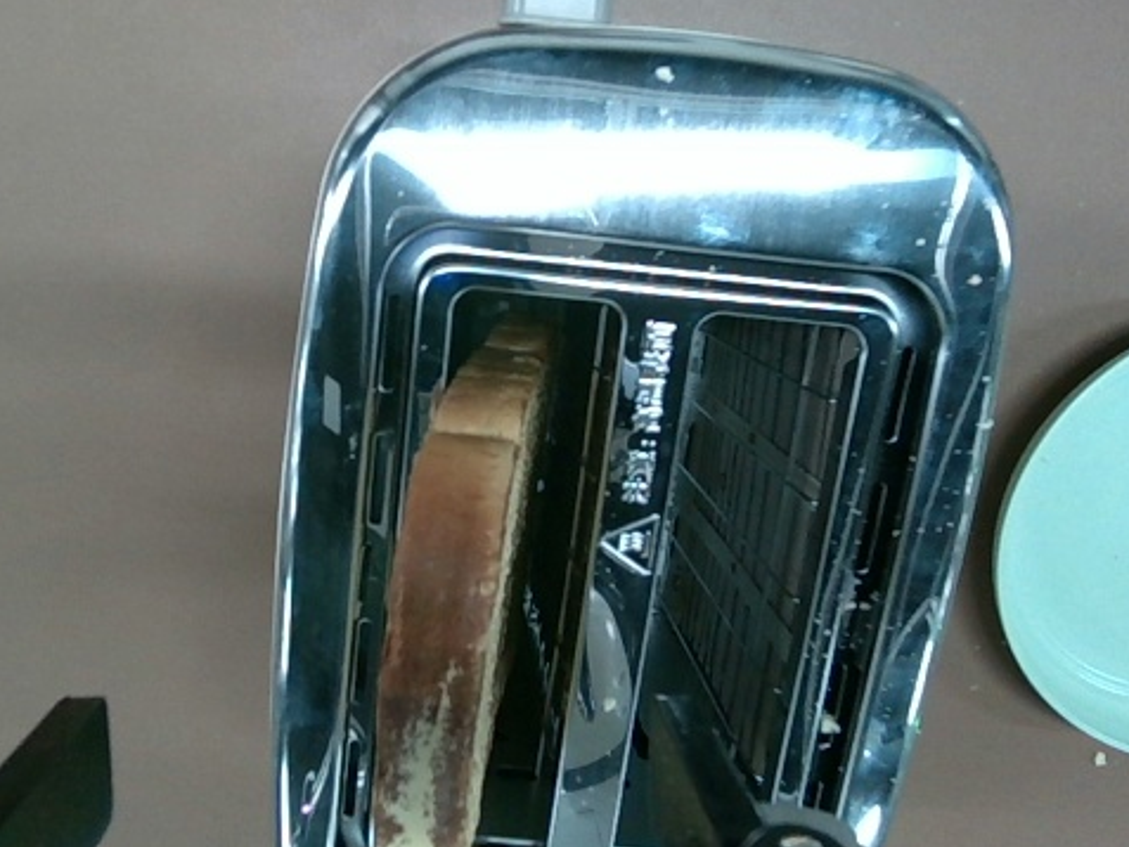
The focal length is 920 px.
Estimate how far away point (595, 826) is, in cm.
22.0
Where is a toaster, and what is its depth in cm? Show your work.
Pixel: (363, 384)
Edges: (291, 406), (974, 492)
Size in the image = sqrt((974 - 291)^2 + (492 - 406)^2) = 688 px
Actual size: about 15.1 cm
Distance from the camera = focal length * actual size / size in the image = 920 * 15.1 / 688 = 20.2 cm
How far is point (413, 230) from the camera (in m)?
0.187
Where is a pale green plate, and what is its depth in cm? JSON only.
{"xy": [1108, 585], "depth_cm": 39.1}
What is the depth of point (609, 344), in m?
0.195
